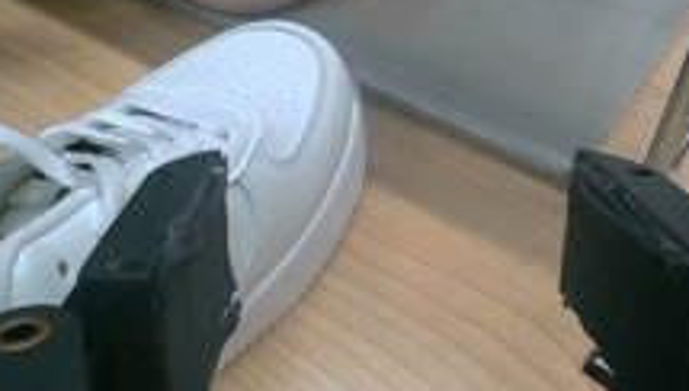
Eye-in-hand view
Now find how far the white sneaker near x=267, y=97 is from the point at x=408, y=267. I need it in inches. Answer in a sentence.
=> From the point at x=408, y=267 to the white sneaker near x=267, y=97 it is 3.3 in.
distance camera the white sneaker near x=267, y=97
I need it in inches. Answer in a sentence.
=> Relative to the camera, the white sneaker near x=267, y=97 sits at a depth of 9.7 in.
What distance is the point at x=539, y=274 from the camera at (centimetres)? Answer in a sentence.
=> The estimated depth of the point at x=539, y=274 from the camera is 26.5 cm.
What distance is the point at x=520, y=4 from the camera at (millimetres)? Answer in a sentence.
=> The z-distance from the camera to the point at x=520, y=4 is 380 mm.
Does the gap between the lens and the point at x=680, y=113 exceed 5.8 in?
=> Yes
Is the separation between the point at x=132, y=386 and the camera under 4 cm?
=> No
